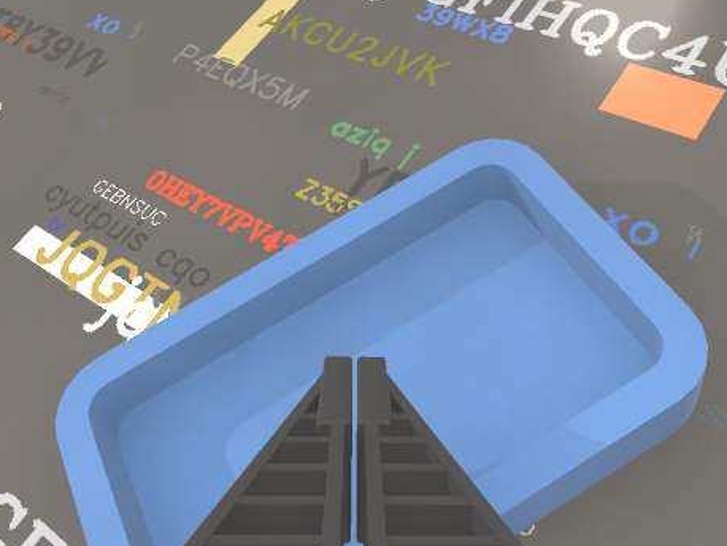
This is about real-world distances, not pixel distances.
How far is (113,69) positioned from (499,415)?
166mm

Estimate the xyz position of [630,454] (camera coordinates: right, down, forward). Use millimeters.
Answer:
(49, 33, 148)

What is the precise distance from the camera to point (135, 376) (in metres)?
0.171

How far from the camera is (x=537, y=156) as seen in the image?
17.3cm

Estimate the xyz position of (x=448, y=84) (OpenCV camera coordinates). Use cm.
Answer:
(2.3, -5.0, 21.2)

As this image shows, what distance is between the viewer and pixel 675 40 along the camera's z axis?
0.203 m

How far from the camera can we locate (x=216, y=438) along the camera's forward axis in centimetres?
17.0

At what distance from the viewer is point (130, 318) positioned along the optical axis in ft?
0.641

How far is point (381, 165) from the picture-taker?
0.665 ft

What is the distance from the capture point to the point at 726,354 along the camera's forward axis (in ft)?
0.516

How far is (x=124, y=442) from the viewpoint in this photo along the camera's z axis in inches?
6.86

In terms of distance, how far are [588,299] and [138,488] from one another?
0.100 m
